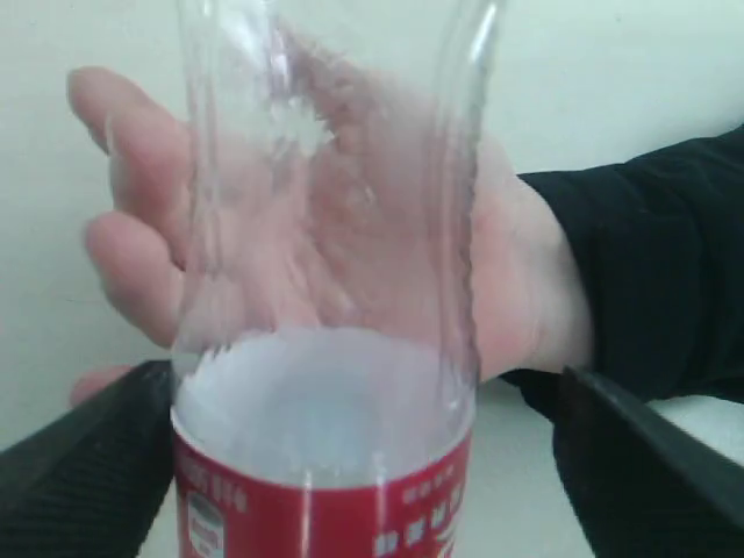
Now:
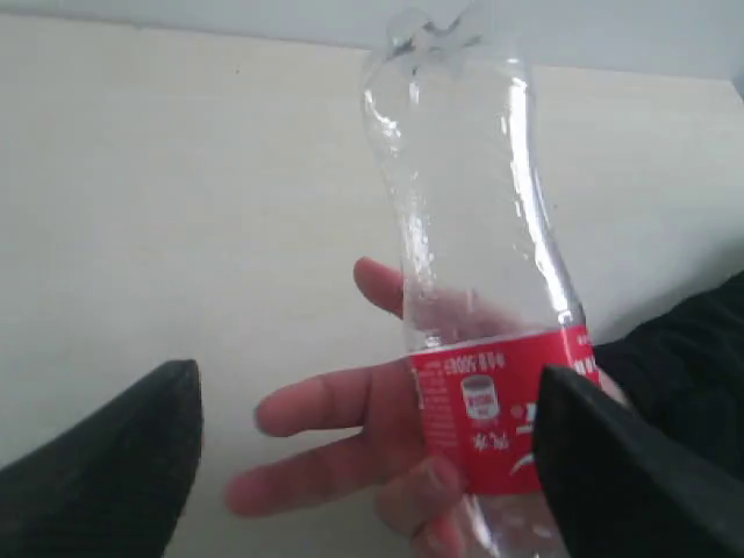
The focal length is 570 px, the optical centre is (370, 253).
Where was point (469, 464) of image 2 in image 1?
moved
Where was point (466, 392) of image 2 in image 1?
moved
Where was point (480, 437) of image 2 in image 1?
moved
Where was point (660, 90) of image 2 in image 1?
out of view
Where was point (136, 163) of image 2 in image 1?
out of view
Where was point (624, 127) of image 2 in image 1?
out of view
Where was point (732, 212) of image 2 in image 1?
out of view
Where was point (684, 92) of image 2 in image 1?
out of view
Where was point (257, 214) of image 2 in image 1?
out of view
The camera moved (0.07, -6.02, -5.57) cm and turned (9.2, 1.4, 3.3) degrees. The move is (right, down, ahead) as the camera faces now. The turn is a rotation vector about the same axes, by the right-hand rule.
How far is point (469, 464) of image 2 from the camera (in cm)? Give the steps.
Match in image 1: it moved, so can't triangulate
Estimated depth ≈ 15.4 cm
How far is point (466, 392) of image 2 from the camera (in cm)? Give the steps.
Match in image 1: it moved, so can't triangulate
Estimated depth ≈ 15.4 cm
